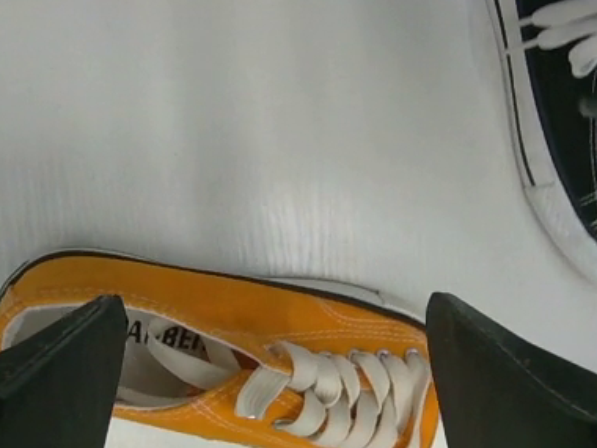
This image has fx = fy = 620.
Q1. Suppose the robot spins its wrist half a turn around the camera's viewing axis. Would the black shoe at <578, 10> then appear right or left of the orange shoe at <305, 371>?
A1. left

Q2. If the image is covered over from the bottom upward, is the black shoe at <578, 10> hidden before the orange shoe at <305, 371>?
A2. no

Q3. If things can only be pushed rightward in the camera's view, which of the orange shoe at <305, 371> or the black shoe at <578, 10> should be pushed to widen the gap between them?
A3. the black shoe

